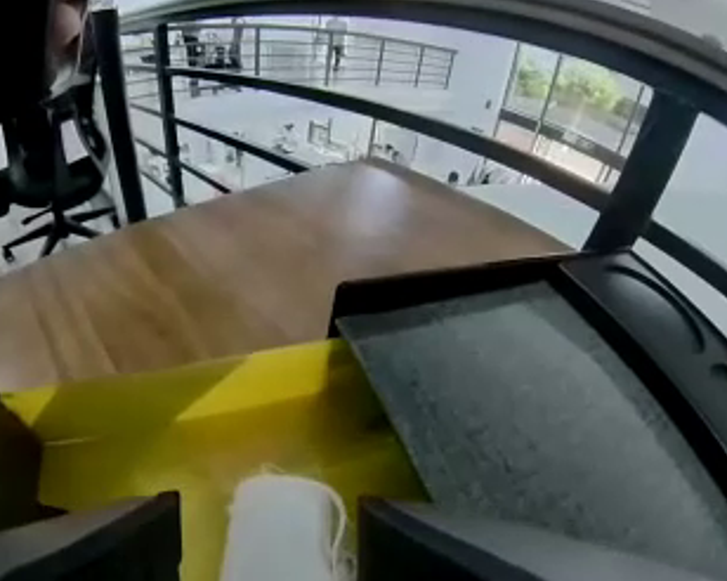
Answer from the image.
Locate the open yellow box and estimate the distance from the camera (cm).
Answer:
column 185, row 419, 16 centimeters
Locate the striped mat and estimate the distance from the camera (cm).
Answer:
There isn't a striped mat in this view.
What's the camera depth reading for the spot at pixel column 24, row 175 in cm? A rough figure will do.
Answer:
80 centimeters
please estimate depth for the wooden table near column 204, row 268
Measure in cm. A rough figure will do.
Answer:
28 centimeters
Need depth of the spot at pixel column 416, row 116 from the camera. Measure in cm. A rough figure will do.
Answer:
62 centimeters
